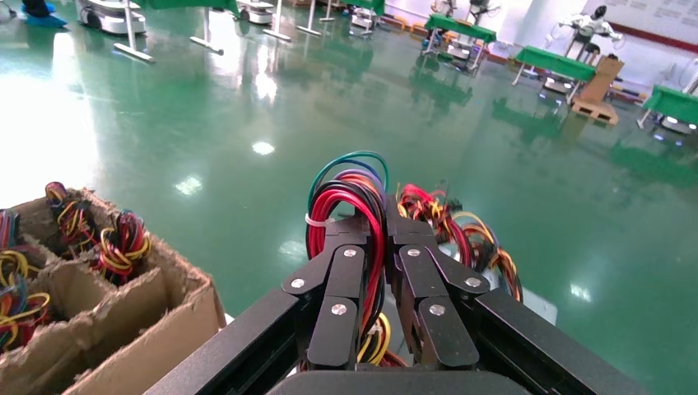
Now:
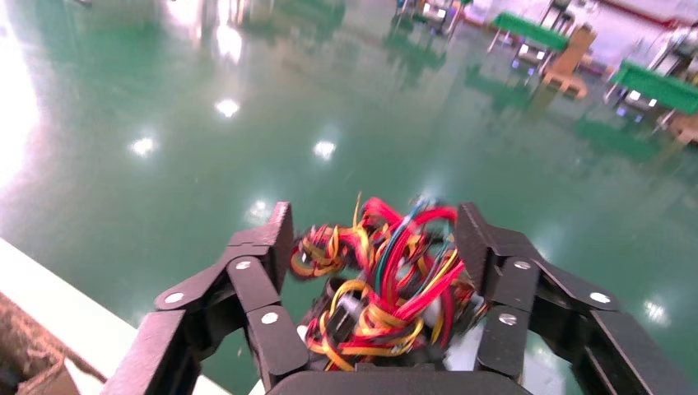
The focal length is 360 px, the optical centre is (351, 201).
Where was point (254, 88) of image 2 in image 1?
[292, 127]
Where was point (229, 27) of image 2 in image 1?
[266, 75]
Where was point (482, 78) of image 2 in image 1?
[509, 110]
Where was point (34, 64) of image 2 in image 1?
[108, 114]
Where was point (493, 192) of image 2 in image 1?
[524, 218]
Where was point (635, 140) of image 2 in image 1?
[676, 165]
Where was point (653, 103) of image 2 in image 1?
[693, 126]
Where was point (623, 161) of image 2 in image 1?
[663, 186]
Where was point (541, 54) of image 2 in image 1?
[567, 85]
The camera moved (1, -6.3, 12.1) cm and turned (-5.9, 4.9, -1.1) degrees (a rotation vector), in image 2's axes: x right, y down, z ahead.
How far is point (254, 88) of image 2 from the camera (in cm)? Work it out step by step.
Same point in image 1: (292, 127)
Lens distortion: small
Corrected for the turn = (292, 127) rotated by (5.9, -4.9, 1.1) degrees = (260, 84)
Shift in x = 260 − 254 = 6 px, too small to triangulate
Depth by eye ≈ 263.3 cm
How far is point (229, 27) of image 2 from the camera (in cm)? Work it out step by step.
Same point in image 1: (266, 75)
Lens distortion: small
Corrected for the turn = (266, 75) rotated by (5.9, -4.9, 1.1) degrees = (231, 26)
Shift in x = 231 − 229 = 2 px, too small to triangulate
Depth by eye ≈ 340.9 cm
